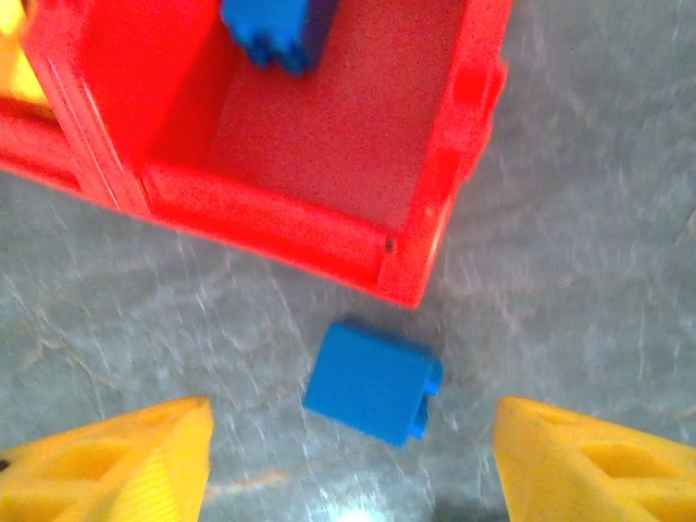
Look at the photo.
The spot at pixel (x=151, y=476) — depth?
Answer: 67 mm
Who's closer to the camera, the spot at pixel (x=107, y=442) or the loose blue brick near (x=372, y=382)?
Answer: The spot at pixel (x=107, y=442)
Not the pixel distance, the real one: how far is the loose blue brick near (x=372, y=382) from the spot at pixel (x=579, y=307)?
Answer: 87 mm
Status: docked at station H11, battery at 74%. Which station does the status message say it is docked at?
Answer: H11
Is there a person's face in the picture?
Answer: No, there isn't.
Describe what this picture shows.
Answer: A blue toy brick lies on a grey, marbled surface between two yellow-orange gripper fingers, beside a red divided tray holding another blue brick and something yellow.
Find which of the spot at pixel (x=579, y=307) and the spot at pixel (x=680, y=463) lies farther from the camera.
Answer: The spot at pixel (x=579, y=307)
